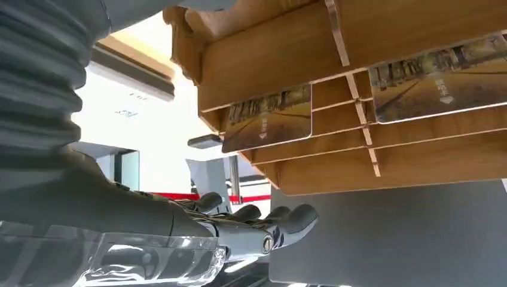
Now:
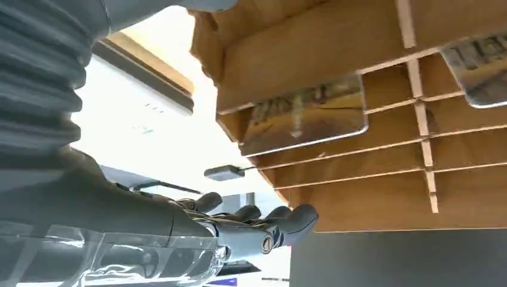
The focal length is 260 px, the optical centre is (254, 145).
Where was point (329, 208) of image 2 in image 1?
[298, 175]
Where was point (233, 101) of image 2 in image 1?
[212, 101]
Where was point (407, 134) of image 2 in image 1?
[352, 120]
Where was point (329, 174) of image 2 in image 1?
[296, 151]
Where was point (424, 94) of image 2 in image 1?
[360, 96]
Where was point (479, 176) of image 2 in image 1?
[412, 145]
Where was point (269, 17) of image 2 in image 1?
[238, 24]
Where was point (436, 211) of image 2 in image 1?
[378, 175]
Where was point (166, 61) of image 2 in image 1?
[145, 53]
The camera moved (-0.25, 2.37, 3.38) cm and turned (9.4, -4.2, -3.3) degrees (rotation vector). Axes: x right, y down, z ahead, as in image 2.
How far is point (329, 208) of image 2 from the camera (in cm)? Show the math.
Same point in image 1: (298, 175)
Lens distortion: small
With the camera's turn undone = (298, 175) rotated by (-9.4, 4.2, 3.3) degrees = (317, 224)
Shift in y = 224 - 208 = 16 px
Pixels from centre = 224 - 145 = 79 px
Depth = (focal length · move down - pixels from centre · move ahead) / shift = (260 · 2.37 - 79 · 3.38) / 16 = (616.2 - 267.02) / 16 = 349.18 / 16 = 21.8 cm
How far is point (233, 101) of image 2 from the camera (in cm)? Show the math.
Same point in image 1: (212, 101)
Lens distortion: small
With the camera's turn undone = (212, 101) rotated by (-9.4, 4.2, 3.3) degrees = (233, 143)
Shift in y = 143 - 101 = 42 px
Pixels from centre = 143 - 145 = -2 px
Depth = (focal length · move down - pixels from centre · move ahead) / shift = (260 · 2.37 - (-2) · 3.38) / 42 = (616.2 - (-6.76)) / 42 = 622.96 / 42 = 14.8 cm
